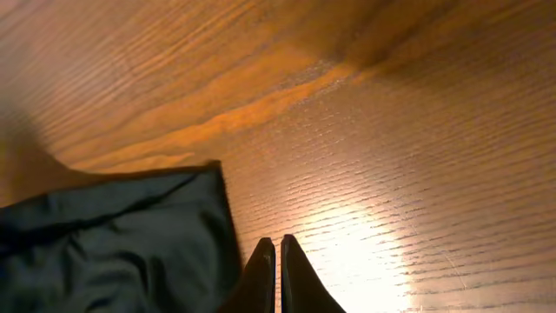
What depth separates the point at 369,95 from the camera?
0.595 ft

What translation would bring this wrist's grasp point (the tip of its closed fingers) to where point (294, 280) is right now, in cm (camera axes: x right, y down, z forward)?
(0.5, -0.5, -2.8)

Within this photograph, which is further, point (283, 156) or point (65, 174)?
point (65, 174)

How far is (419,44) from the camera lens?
0.167 m

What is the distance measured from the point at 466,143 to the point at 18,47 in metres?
0.420

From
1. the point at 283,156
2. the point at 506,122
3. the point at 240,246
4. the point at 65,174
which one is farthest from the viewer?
the point at 65,174

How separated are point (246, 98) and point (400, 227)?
14.1 centimetres

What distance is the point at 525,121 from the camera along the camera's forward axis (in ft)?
0.508

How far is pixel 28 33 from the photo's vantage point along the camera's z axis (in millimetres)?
287

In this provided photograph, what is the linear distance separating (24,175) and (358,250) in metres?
0.384

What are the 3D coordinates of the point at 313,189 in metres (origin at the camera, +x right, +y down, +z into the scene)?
(0.028, 0.025, 0.206)

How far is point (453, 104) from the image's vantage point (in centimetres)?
16.6

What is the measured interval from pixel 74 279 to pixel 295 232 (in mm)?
285

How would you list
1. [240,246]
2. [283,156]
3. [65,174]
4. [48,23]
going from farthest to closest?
[65,174]
[48,23]
[240,246]
[283,156]

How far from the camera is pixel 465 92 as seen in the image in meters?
0.163

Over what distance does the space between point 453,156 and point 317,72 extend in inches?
3.94

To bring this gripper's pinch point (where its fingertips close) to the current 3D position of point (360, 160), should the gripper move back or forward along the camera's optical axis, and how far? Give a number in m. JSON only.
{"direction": "forward", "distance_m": 0.096}

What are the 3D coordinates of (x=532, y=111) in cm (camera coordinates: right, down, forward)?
(14.1, -2.4, 15.3)

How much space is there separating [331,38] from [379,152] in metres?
0.081

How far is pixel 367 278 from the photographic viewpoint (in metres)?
0.203

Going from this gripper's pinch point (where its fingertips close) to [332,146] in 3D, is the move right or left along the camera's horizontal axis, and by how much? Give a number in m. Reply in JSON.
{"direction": "right", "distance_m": 0.040}

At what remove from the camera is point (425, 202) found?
180 millimetres

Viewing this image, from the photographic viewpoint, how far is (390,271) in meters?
0.196

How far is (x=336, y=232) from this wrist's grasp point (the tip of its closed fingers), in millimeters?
121

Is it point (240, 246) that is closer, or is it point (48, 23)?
point (240, 246)

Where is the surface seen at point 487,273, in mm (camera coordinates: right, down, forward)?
(133, 74, 175)

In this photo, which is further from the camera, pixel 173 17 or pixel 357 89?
pixel 173 17
